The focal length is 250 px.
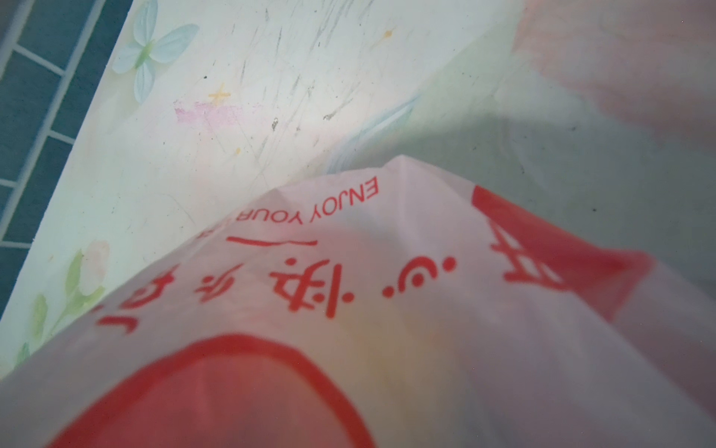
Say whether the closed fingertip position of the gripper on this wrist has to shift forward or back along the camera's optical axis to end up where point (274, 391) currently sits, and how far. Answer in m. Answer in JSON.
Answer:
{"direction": "back", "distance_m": 0.037}

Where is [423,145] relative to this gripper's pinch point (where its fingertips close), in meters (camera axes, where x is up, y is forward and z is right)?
(0.096, 0.046, 0.034)

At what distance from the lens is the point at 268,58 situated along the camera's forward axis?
0.626 feet

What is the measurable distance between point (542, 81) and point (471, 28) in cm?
5.0

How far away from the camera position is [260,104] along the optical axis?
0.185 m

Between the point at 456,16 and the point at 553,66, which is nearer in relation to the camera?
the point at 553,66

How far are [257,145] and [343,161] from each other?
0.070 meters

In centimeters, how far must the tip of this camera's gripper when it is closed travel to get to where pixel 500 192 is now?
10.1

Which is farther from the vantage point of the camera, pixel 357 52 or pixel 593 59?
pixel 357 52

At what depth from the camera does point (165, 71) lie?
23.1cm

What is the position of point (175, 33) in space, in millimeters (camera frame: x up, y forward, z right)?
(175, 236, -176)

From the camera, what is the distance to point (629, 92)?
0.113m

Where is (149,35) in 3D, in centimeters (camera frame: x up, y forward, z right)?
(18.3, 25.0, -21.3)

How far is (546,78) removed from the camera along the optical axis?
12.6 cm

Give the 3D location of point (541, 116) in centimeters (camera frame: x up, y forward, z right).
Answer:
(5.3, 12.3, 8.7)

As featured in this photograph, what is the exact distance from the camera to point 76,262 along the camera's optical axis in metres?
0.225

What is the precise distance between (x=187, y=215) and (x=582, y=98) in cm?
25.2

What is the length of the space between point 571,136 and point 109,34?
18.50 inches

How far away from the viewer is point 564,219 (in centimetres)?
11.3

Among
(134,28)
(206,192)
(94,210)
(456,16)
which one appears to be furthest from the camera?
(134,28)

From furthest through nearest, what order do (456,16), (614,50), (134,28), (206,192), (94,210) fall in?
(134,28) → (94,210) → (206,192) → (456,16) → (614,50)

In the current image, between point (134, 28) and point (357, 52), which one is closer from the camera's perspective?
point (357, 52)

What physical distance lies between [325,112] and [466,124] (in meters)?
0.088

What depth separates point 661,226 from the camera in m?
0.102

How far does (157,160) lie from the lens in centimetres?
21.3

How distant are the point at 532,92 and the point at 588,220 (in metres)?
0.065

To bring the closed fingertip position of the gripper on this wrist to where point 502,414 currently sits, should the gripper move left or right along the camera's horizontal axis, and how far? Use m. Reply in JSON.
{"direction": "right", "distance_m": 0.031}
